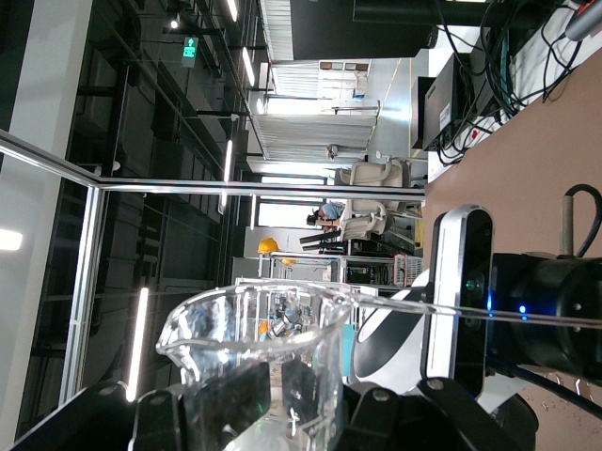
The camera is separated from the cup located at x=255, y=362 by 10 cm.
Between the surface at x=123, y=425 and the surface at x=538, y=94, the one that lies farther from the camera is the surface at x=538, y=94.
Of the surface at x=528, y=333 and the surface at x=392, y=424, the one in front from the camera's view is the surface at x=392, y=424.
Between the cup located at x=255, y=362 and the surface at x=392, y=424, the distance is 4 cm.
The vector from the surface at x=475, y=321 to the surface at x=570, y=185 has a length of 48 cm.
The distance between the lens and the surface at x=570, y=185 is 53 cm.
